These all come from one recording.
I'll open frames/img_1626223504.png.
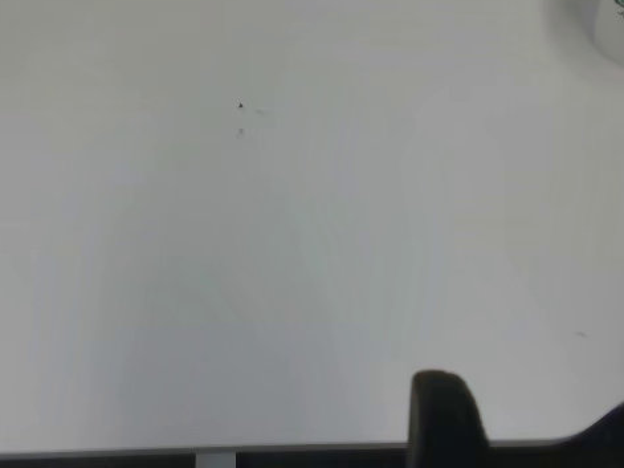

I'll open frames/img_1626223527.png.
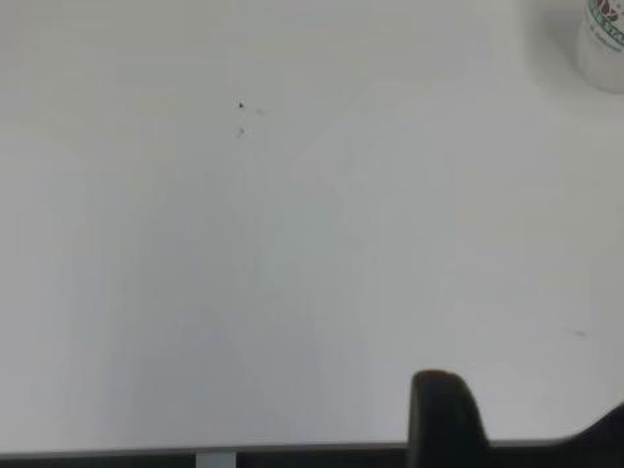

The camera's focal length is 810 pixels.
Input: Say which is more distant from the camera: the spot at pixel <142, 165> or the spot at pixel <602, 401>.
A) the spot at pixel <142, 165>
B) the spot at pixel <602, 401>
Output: A
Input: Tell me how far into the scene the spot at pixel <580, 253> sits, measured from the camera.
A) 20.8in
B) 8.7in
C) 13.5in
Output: A
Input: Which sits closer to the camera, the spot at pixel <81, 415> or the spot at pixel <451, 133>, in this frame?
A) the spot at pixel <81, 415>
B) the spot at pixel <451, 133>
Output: A
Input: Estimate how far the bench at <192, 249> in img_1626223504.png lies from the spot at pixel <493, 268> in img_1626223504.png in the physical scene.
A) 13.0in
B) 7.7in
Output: B
